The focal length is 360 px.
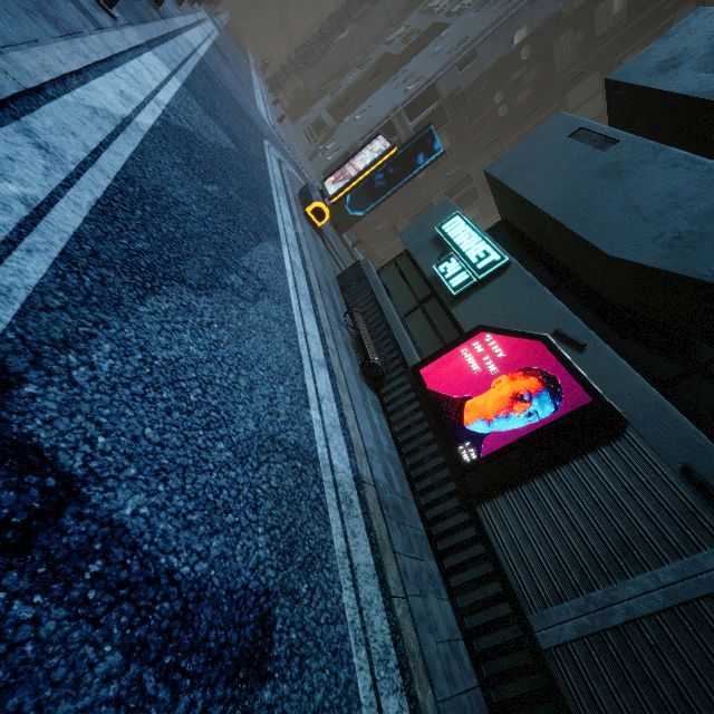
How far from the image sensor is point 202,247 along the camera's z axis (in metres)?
4.37

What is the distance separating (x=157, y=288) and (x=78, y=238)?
652 mm

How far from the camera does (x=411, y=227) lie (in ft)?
30.0

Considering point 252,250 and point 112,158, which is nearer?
point 112,158

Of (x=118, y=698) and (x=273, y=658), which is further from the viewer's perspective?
(x=273, y=658)

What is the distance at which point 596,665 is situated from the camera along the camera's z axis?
354 cm

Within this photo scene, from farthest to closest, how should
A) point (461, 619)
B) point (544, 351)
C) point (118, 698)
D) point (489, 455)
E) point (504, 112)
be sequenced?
point (504, 112) → point (544, 351) → point (489, 455) → point (461, 619) → point (118, 698)

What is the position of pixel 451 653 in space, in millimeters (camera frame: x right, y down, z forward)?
(1016, 3191, 3846)

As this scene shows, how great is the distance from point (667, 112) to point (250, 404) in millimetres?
9543

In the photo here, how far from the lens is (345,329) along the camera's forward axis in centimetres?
762

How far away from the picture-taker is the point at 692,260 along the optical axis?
196 inches

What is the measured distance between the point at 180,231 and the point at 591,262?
6.68 metres

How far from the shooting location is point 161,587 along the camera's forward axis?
1.86 metres

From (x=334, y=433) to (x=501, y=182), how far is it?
7028mm

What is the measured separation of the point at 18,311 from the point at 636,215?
777 cm

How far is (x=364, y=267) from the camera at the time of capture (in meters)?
9.43

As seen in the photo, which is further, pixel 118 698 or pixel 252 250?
pixel 252 250

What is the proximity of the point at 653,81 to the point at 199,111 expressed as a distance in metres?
9.32

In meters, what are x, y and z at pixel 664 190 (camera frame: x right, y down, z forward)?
(4.96, -2.69, 5.76)

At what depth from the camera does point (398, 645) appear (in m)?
3.29

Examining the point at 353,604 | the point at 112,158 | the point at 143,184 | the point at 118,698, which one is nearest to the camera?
the point at 118,698

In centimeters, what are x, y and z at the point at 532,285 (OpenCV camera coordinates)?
(307, -126, 624)

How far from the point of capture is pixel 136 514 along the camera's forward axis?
1.96 m
